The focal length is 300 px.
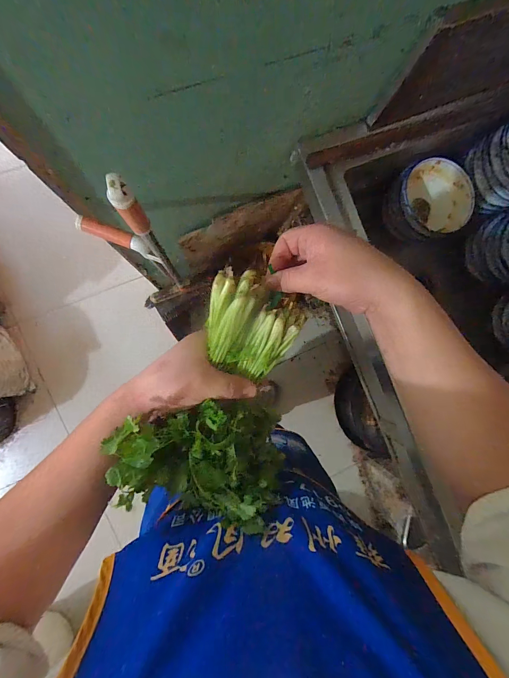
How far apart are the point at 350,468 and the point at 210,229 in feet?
3.975

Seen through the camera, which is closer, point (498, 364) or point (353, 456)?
point (498, 364)

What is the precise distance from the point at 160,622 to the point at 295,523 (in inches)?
5.33

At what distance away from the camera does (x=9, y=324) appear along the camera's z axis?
1266 millimetres

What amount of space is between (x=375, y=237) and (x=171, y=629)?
95.8cm

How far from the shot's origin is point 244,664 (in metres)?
0.187

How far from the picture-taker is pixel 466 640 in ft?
0.667

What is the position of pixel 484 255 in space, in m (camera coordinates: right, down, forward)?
(0.652, -0.236, 0.849)

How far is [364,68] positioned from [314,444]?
1294 millimetres

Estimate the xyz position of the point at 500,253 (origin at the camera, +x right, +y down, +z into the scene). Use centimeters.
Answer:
(66.2, -23.0, 80.7)

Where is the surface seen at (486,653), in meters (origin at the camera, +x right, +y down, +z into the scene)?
(0.149, 0.202, 0.192)

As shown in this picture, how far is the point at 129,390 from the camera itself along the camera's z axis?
0.295m

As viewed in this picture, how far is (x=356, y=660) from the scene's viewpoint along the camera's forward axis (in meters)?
0.184

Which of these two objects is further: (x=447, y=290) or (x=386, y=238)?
(x=447, y=290)

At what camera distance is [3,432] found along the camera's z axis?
116.9 centimetres

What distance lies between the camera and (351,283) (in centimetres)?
26.6

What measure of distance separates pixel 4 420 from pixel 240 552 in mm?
1308

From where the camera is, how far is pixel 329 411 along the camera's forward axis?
1381 mm

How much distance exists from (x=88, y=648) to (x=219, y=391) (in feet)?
0.634

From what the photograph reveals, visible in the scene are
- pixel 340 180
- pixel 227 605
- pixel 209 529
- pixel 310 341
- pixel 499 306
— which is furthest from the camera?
pixel 310 341

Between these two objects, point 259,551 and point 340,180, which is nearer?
point 259,551

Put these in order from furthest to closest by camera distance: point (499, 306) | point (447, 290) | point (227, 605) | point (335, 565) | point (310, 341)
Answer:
point (310, 341), point (447, 290), point (499, 306), point (335, 565), point (227, 605)

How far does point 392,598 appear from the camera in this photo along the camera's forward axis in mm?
231
